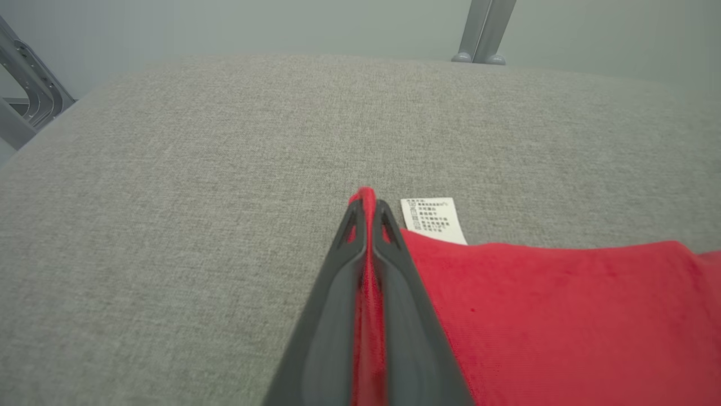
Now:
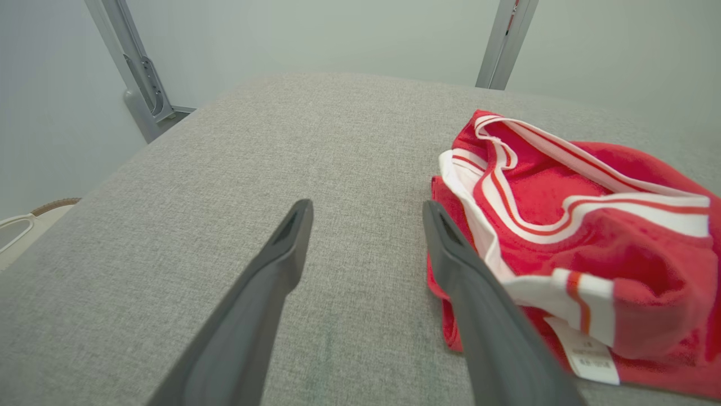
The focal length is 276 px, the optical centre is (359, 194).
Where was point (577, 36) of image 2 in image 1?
out of view
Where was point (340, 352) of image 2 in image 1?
out of view
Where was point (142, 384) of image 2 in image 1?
out of view
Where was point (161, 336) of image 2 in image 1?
out of view
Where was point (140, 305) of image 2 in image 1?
out of view
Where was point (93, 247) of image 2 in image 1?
out of view
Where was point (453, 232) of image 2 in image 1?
on the gripper
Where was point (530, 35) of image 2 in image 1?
out of view
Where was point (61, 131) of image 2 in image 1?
out of view
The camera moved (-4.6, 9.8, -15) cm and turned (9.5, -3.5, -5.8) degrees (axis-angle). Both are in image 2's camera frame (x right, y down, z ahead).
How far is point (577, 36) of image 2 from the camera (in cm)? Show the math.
In image 1: out of view, so can't triangulate
Depth ≈ 56.9 cm
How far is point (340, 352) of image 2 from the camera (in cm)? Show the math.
In image 1: out of view, so can't triangulate
Depth ≈ 14.0 cm
